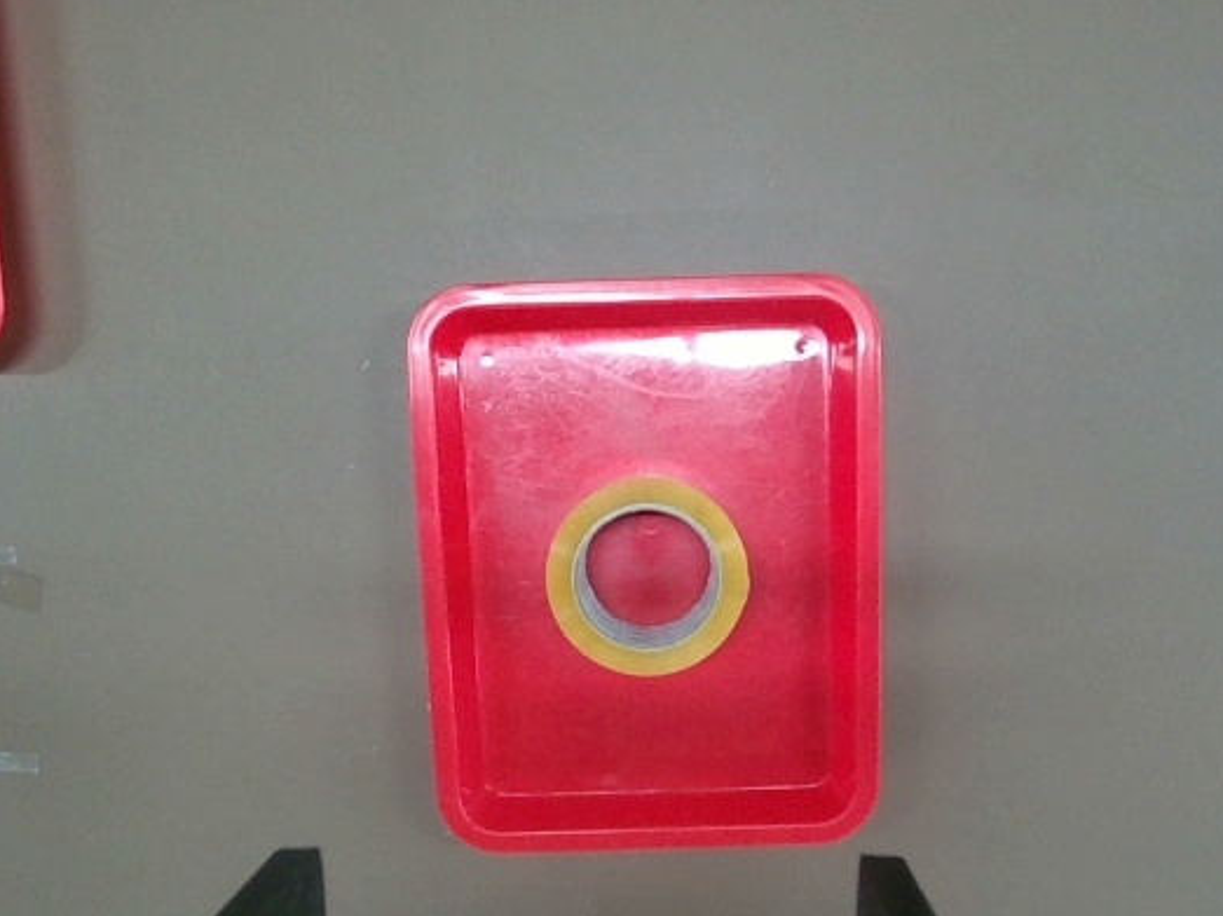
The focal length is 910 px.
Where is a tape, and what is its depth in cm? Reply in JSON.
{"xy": [624, 647], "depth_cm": 50.6}
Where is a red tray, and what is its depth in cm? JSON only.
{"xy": [645, 455], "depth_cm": 54.1}
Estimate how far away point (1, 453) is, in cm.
54.3
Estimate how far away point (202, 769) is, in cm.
57.0
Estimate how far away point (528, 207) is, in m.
0.524
